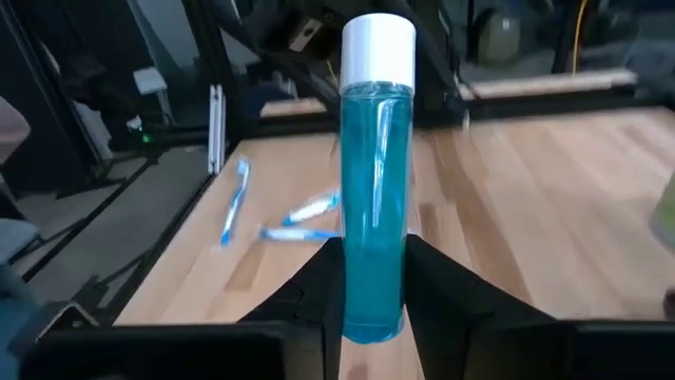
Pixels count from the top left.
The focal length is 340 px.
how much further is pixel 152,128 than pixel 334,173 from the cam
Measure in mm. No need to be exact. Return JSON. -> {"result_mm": 187}
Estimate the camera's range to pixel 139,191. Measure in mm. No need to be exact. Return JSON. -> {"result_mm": 2215}
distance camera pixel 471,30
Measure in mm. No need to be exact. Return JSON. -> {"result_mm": 3382}
